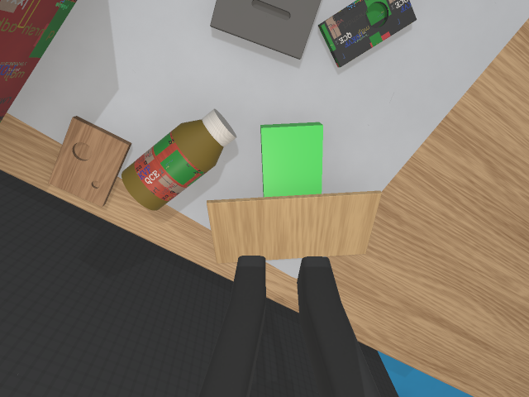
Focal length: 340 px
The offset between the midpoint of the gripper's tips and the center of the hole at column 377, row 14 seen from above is 0.145 meters.
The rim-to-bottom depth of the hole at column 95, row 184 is 0.003 meters.
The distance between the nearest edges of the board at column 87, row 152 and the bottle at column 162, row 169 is 0.010 meters.
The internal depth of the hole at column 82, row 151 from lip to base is 0.004 meters.
